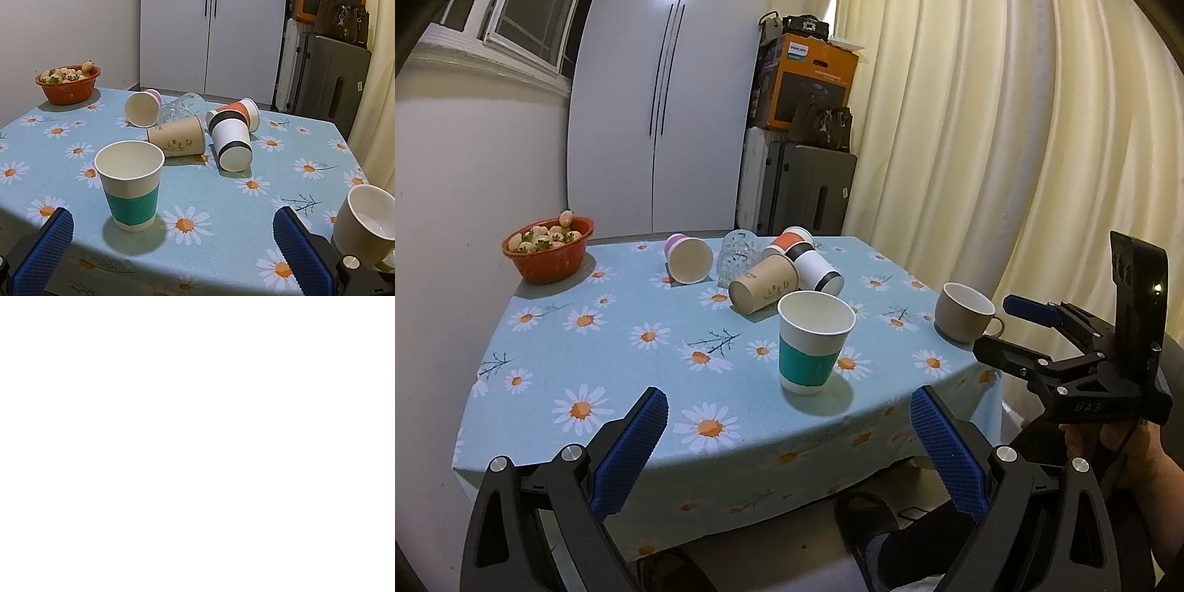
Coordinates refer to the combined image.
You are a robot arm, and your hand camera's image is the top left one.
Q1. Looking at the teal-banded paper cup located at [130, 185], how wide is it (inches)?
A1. 2.4 inches.

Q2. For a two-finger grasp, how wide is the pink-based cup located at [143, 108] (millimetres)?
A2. 75 millimetres.

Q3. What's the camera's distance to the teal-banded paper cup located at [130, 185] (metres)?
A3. 0.239 metres.

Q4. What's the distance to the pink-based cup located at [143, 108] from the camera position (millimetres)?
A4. 506 millimetres.

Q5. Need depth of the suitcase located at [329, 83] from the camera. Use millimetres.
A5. 1045 millimetres.

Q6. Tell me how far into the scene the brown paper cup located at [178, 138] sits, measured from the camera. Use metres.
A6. 0.394 metres.

